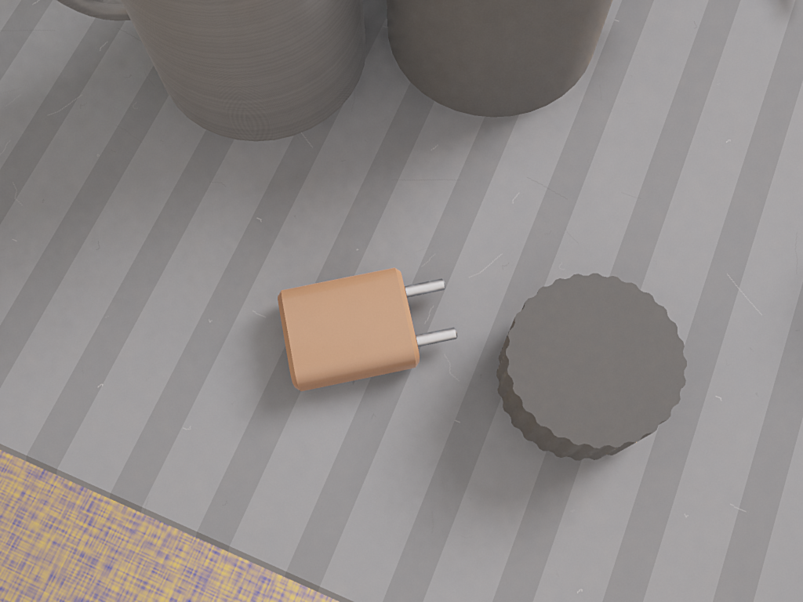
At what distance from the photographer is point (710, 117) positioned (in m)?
0.330

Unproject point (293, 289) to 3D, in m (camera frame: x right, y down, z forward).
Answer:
(-0.038, -0.004, 0.294)

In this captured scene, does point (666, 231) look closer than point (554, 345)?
No

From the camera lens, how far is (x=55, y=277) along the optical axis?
311 millimetres

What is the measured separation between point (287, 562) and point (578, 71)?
0.703ft

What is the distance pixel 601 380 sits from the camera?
26.5 cm

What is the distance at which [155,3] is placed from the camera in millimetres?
254

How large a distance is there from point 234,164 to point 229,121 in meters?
0.018

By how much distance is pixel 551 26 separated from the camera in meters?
0.279

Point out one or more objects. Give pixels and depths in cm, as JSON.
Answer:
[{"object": "charger", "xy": [354, 328], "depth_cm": 28.7}]

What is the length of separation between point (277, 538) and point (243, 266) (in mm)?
101

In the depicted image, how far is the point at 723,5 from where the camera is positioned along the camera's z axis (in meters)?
0.346

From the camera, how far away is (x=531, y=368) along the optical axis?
0.267 metres

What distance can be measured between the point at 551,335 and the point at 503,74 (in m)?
0.101

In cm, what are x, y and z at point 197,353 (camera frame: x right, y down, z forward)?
(-7.5, 1.9, 30.1)

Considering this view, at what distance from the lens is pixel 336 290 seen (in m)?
0.292

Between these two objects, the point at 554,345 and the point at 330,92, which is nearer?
the point at 554,345
